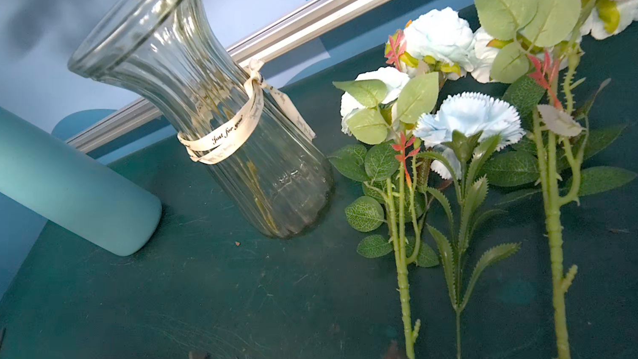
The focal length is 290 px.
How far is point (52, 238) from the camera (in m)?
0.64
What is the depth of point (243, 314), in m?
0.29
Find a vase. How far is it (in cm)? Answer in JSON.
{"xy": [9, 153], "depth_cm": 30.6}
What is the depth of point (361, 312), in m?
0.24
